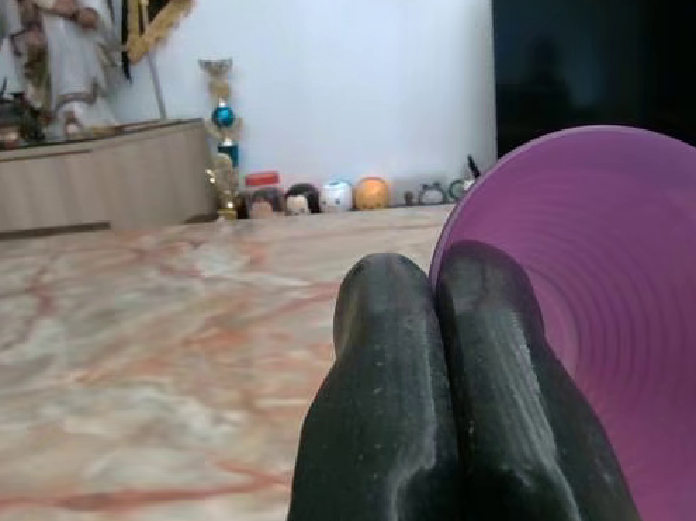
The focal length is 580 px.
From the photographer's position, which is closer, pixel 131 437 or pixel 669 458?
pixel 669 458

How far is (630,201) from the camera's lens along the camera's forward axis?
0.124 metres

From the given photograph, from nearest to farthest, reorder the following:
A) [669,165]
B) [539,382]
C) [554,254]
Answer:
[539,382] → [669,165] → [554,254]

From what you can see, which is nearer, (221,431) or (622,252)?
(622,252)

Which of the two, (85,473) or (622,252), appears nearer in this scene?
(622,252)

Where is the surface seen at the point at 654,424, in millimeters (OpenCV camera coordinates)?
(69, 37, 124)

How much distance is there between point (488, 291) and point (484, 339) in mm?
13

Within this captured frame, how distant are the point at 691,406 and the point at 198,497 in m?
0.302

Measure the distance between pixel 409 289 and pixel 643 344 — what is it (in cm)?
8.3

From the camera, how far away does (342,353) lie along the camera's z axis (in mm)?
74

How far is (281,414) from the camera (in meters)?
0.420

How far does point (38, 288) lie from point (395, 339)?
0.851 meters

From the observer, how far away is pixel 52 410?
1.540 feet

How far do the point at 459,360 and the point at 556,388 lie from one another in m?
0.012

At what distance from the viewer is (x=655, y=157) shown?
4.29 inches

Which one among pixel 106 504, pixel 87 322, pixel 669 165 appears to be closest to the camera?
pixel 669 165

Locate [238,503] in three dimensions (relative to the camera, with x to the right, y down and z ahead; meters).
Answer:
(-0.064, 0.142, 0.339)

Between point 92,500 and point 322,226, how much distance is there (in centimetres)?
62.4

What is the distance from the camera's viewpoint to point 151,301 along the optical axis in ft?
2.261

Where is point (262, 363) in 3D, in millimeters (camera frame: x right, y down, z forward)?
(-74, 89, 501)

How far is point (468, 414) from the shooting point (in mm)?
63

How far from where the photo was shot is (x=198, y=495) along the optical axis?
35.1 centimetres

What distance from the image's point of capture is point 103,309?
2.239 ft
